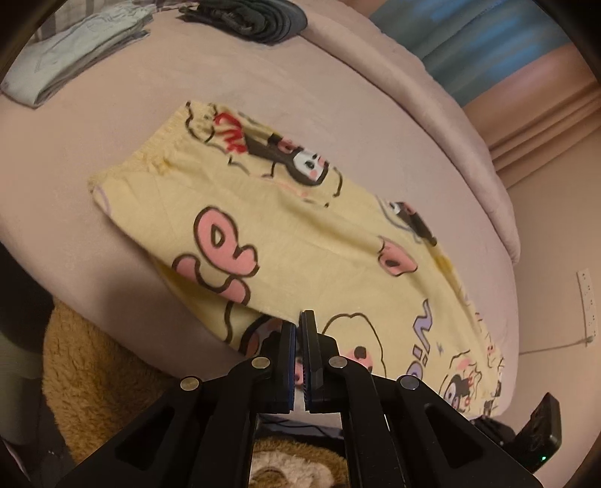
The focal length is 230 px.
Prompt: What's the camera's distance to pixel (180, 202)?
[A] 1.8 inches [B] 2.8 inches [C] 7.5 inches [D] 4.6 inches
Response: [D]

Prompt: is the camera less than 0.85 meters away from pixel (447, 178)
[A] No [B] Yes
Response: [B]

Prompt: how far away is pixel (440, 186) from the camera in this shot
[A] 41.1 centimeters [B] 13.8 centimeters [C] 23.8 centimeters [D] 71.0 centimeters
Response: [A]

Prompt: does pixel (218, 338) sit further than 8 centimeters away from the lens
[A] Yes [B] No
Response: [A]

